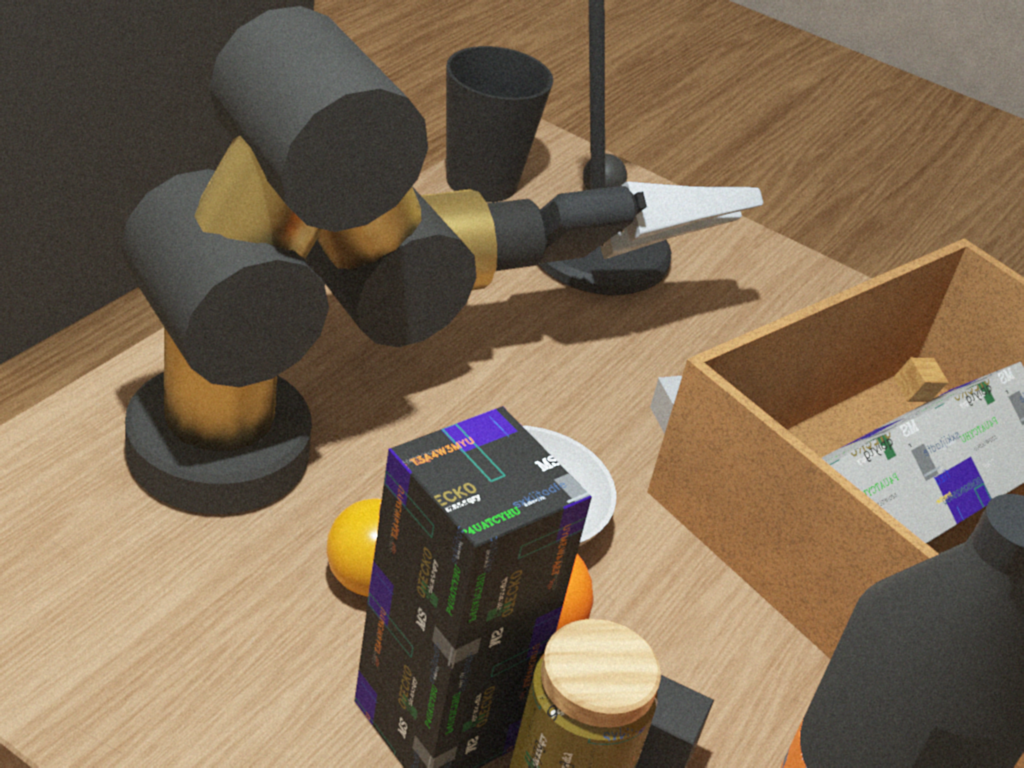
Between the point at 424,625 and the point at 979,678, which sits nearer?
the point at 979,678

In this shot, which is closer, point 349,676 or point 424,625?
point 424,625

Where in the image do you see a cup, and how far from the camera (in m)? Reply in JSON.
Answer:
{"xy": [492, 122], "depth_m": 1.177}

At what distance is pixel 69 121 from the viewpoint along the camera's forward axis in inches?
81.11

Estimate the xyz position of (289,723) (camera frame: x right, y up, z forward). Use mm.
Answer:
(-125, -190, 801)

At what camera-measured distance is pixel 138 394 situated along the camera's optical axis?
93.5 centimetres

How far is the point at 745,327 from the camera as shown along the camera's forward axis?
3.799 feet

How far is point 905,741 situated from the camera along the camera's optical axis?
582 mm

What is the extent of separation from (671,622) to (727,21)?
9.419 ft

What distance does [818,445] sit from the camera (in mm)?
1054

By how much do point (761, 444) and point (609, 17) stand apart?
107.46 inches

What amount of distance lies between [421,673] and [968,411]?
44.2 centimetres

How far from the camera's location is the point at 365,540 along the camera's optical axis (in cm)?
84.6

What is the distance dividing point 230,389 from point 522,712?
26.6cm

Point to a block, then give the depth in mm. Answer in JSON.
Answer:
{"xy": [920, 379], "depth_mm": 1006}

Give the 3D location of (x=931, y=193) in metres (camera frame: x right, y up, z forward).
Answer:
(0.891, 0.405, 3.041)

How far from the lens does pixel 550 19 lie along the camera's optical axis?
11.141ft

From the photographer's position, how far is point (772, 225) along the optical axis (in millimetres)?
2844

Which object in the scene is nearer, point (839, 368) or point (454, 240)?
point (454, 240)
